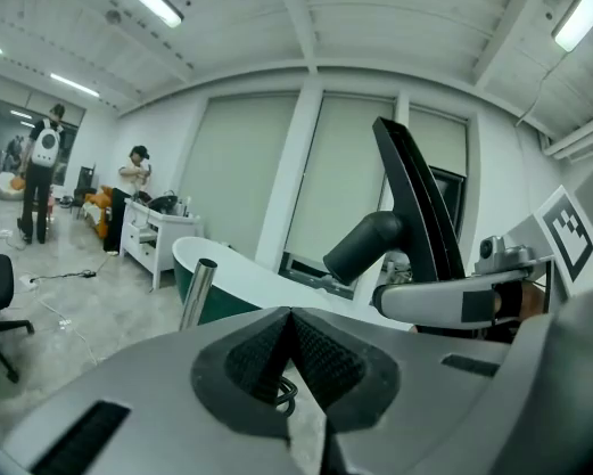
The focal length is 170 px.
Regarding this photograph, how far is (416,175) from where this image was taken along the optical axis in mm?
152

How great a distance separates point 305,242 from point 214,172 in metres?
1.42

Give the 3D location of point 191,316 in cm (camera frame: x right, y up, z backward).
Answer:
(-16.1, -12.5, -23.2)

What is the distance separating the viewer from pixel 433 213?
137 millimetres

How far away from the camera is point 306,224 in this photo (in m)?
1.67

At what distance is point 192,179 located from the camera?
2.02 metres

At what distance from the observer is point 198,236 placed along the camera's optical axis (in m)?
1.83

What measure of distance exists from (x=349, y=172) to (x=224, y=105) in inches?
78.88

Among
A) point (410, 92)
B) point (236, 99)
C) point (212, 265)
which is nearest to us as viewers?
point (212, 265)

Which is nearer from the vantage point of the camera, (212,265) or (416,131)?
(212,265)

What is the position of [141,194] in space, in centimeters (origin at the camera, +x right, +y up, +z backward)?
(-191.8, 50.4, -163.4)

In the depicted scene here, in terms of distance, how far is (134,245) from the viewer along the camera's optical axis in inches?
48.59

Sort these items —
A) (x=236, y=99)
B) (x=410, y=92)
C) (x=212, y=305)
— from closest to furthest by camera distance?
1. (x=212, y=305)
2. (x=410, y=92)
3. (x=236, y=99)

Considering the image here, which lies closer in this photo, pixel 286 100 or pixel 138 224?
pixel 138 224

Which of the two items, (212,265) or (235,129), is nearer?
(212,265)

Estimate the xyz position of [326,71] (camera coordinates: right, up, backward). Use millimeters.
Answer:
(346, 1789, -1374)

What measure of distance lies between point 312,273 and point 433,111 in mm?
2275

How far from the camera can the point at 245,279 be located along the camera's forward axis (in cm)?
144.4

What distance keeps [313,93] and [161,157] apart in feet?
7.70

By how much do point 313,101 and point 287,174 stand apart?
851 millimetres

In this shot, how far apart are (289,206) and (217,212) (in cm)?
92.1

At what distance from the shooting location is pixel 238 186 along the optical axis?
1.84 metres

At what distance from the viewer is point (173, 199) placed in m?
1.60
